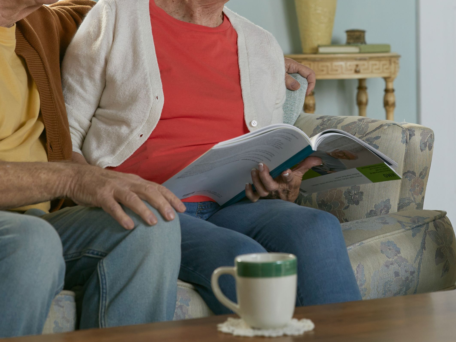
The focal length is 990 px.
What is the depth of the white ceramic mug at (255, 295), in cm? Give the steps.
Edge pixels: (211, 289), (296, 289)
Actual size ≈ 10.2 cm
Size in pixels = 296 - 211 = 85 px
Distance = focal length · actual size / size in pixels = 990 · 10.2 / 85 = 118.8 cm
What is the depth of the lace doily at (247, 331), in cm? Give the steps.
Edge pixels: (217, 327), (314, 328)
Actual size ≈ 11.8 cm
Size in pixels = √((314 - 217)² + (328 - 327)²) = 97 px
Distance = focal length · actual size / size in pixels = 990 · 11.8 / 97 = 120.4 cm
